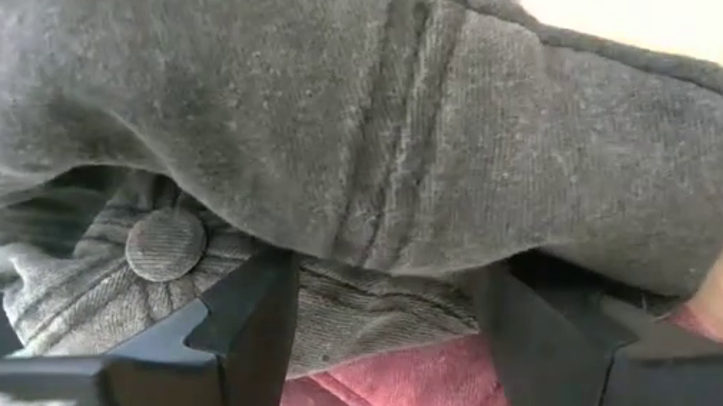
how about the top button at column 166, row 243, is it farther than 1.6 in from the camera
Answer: Yes
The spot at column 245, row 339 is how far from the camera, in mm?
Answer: Around 65 mm
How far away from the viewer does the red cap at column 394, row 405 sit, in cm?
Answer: Around 11.3 cm
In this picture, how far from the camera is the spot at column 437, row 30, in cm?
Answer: Around 6.6 cm
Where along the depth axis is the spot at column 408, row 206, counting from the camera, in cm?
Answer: Around 7.2 cm
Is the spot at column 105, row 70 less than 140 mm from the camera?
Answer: Yes
